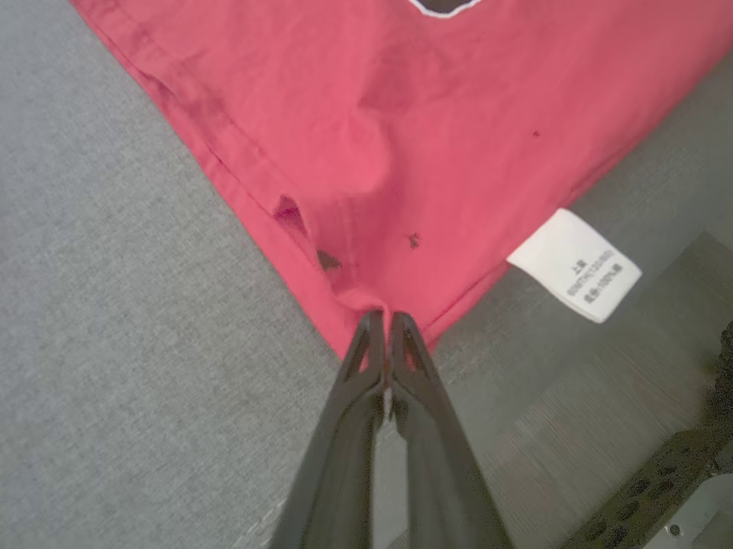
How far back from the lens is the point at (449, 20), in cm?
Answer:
18.5 cm
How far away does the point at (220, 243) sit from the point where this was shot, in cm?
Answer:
15.7 cm
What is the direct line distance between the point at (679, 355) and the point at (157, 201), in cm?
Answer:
58.9 cm
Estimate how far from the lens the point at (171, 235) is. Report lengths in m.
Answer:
0.159 m
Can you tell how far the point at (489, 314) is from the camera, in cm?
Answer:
15.6 cm
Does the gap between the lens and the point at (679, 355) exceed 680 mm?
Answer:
No
